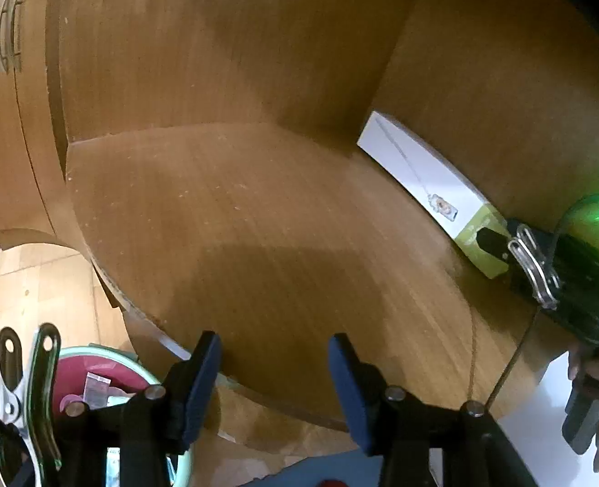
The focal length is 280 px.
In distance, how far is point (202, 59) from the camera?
0.21m

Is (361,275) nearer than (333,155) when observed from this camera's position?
Yes

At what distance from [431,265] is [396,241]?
1.49 inches

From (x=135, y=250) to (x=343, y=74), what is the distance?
1.018 feet

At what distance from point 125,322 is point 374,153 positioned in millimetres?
472

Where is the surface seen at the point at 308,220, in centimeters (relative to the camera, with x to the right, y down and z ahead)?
(0.7, -1.7, 20.4)

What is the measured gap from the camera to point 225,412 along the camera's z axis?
36.4 centimetres

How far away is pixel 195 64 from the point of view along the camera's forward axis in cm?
21.1

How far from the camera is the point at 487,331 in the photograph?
0.19 metres

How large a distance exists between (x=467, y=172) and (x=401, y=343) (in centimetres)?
22.9

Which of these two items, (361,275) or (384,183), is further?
(384,183)

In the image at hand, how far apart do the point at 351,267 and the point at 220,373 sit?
110 millimetres

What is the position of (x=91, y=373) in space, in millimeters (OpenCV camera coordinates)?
(-290, 179, 277)

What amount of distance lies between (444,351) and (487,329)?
69 mm

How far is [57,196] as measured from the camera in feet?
1.24

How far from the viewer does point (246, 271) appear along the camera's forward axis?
15.6 cm

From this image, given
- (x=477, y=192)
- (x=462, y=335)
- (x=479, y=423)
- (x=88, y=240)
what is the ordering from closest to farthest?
(x=479, y=423), (x=88, y=240), (x=462, y=335), (x=477, y=192)

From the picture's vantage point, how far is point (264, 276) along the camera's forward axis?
157mm

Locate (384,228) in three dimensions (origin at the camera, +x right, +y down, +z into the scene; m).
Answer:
(0.073, -0.013, 0.231)

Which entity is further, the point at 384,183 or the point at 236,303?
the point at 384,183

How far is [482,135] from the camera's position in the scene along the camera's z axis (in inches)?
9.64

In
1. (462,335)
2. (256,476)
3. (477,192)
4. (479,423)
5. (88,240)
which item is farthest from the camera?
(256,476)

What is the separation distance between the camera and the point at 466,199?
0.792 feet
